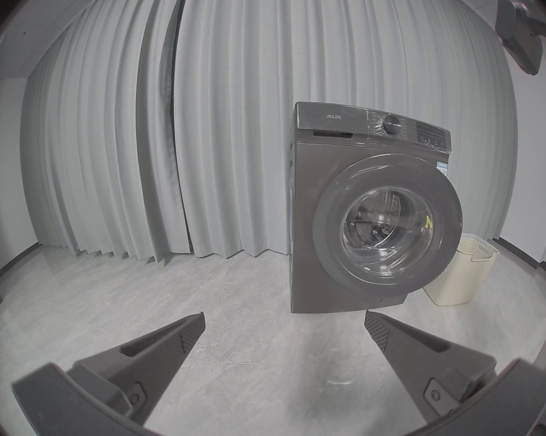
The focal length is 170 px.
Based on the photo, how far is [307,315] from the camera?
28.21 inches

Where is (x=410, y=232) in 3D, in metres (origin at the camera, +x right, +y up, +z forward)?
(0.537, -0.049, 0.549)

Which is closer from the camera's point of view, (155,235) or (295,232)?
(295,232)

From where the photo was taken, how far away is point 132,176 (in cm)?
88.1

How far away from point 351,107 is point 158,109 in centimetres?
105.3

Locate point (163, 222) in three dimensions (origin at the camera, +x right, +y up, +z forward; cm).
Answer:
(-79.9, -2.3, 112.2)

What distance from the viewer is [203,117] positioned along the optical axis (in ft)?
2.965

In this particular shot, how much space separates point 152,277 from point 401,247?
4.703 feet

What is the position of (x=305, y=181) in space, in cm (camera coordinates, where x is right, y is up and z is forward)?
(10.0, 11.2, 51.7)

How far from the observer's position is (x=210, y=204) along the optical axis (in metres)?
1.100

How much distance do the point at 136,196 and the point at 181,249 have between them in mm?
502

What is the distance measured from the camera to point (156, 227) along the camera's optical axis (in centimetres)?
107.0

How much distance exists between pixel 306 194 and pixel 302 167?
85 millimetres

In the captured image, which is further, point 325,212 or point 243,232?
point 243,232

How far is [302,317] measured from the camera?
2.334 ft

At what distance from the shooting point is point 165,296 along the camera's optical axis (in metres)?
0.837

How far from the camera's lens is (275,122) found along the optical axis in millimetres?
930

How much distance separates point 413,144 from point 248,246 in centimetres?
110.4

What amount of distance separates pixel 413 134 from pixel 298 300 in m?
0.773

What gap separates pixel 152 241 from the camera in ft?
3.275

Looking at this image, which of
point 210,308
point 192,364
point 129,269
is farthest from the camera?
point 129,269

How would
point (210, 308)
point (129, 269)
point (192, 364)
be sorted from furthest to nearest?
point (129, 269) > point (210, 308) > point (192, 364)

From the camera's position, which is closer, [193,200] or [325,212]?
[325,212]
